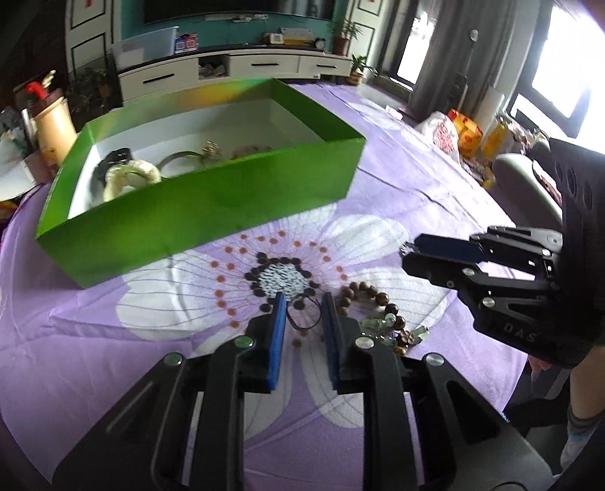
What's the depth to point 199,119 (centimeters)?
Close to 27.2 cm.
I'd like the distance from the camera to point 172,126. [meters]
The camera is 0.257 m from point 172,126.
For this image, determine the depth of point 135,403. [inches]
Roughly 1.7 in.
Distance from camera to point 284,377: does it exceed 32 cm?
No.
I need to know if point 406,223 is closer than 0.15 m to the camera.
No.
